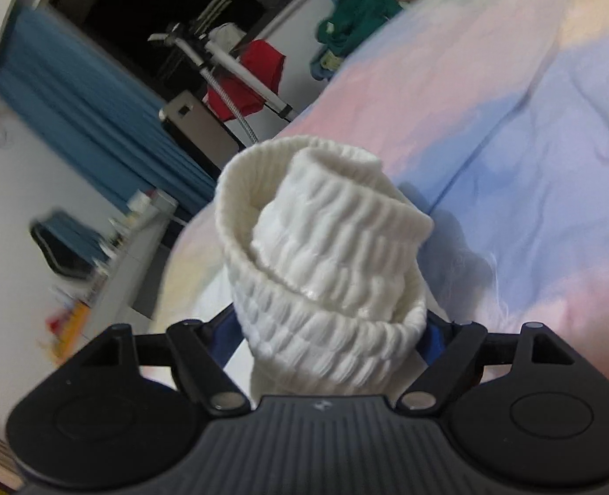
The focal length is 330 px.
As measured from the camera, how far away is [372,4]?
1095 millimetres

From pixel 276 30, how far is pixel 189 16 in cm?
73.9

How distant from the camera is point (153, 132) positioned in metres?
1.729

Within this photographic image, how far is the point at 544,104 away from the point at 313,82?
1680mm

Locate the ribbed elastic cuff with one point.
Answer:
(323, 264)

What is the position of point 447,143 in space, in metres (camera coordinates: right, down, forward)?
(0.128, -0.093, 0.265)

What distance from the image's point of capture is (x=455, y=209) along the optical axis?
226 mm

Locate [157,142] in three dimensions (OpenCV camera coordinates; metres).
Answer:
(-0.887, -0.619, 1.765)

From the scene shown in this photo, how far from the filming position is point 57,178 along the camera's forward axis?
73.81 inches

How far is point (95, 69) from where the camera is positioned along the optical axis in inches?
58.78

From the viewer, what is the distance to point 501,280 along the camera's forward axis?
169 mm

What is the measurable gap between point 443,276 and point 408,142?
0.168m

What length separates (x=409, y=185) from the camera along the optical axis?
10.85 inches

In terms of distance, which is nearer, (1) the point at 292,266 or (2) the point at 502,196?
(1) the point at 292,266

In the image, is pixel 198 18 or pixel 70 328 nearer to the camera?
pixel 70 328

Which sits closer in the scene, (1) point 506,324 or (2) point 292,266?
(2) point 292,266

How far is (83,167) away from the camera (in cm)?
183.2

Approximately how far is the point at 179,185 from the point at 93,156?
0.680 metres
